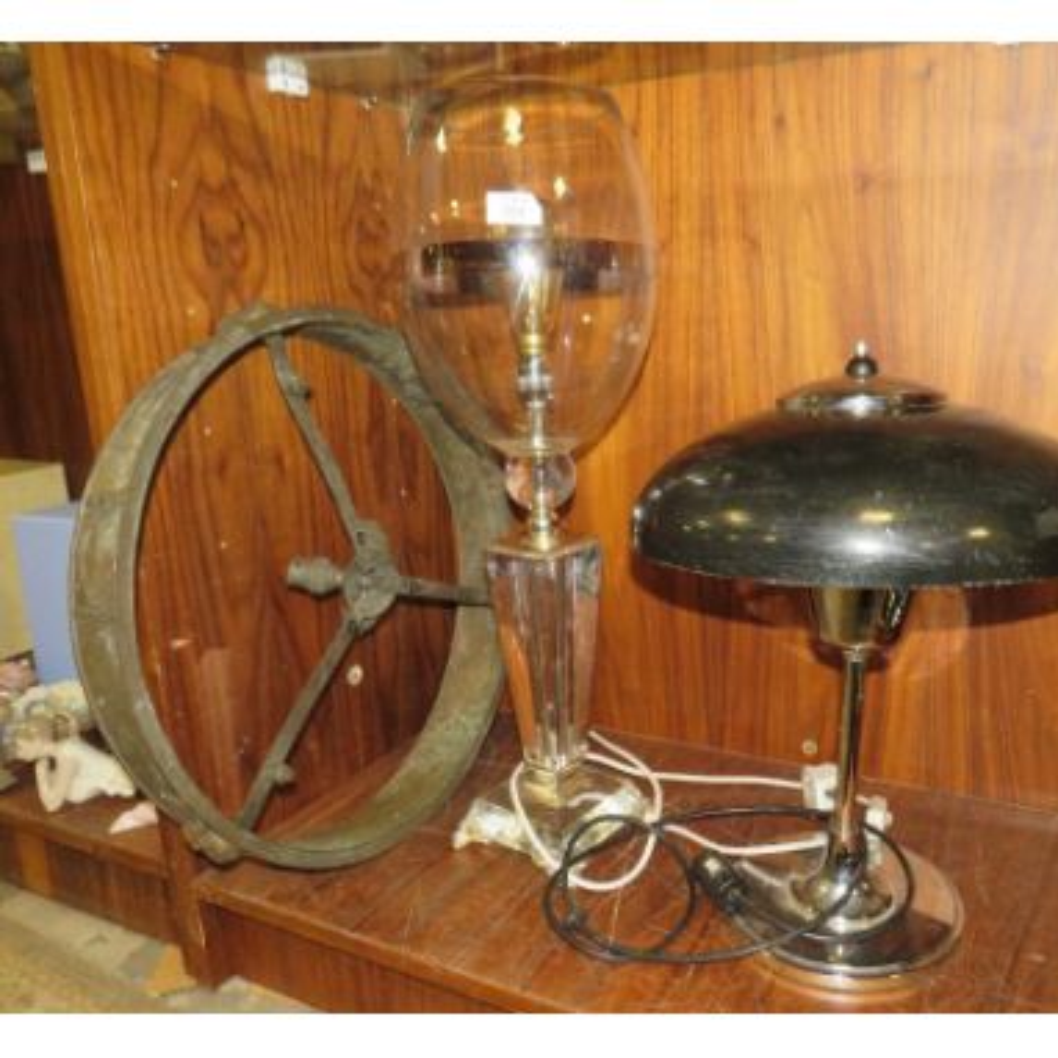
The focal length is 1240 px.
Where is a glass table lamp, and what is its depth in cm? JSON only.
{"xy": [533, 383], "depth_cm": 92.8}
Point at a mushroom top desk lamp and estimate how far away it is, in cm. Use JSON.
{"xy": [862, 566], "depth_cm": 66.7}
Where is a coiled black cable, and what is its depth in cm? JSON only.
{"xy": [691, 873], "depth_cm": 90.7}
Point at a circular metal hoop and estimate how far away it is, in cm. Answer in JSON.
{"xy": [123, 555], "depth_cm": 79.9}
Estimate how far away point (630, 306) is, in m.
0.95
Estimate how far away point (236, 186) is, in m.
0.94
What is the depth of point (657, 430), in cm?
111.2
